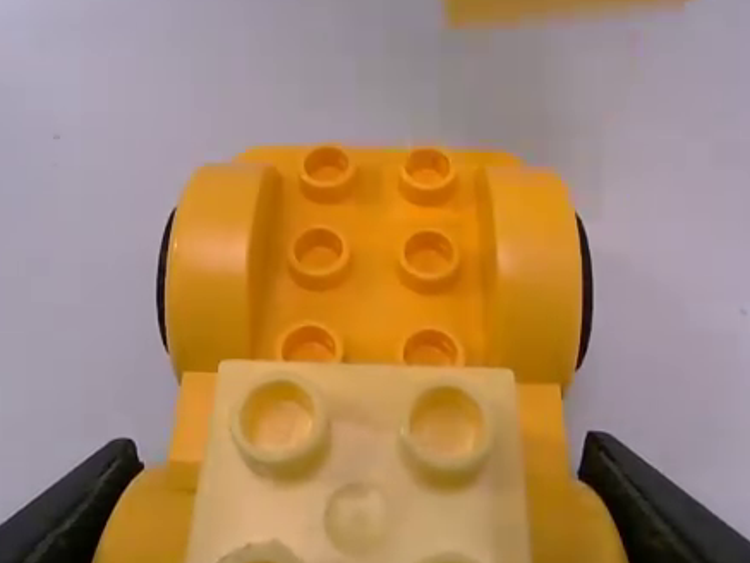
The distance from the fingertips to the mounted block near (356, 496) is 3.1cm.
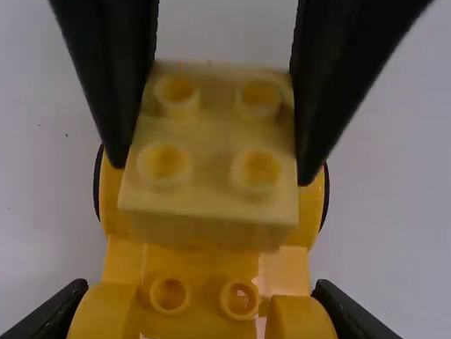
The distance from the fingertips to the orange chassis near (204, 312) is 1.4cm.
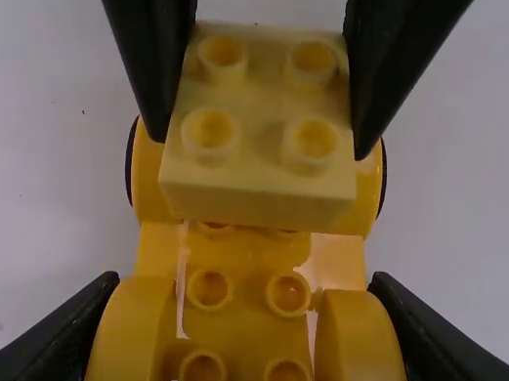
The distance from the fingertips to the yellow chassis near (247, 324) is 1.5cm.
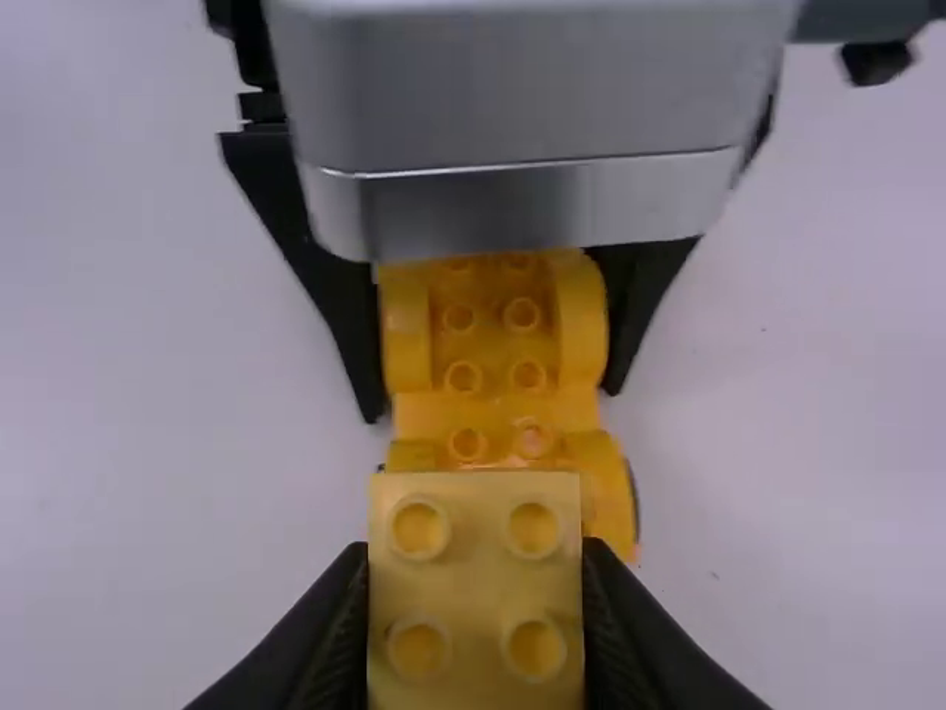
The distance from the fingertips to the block is 0.7cm.
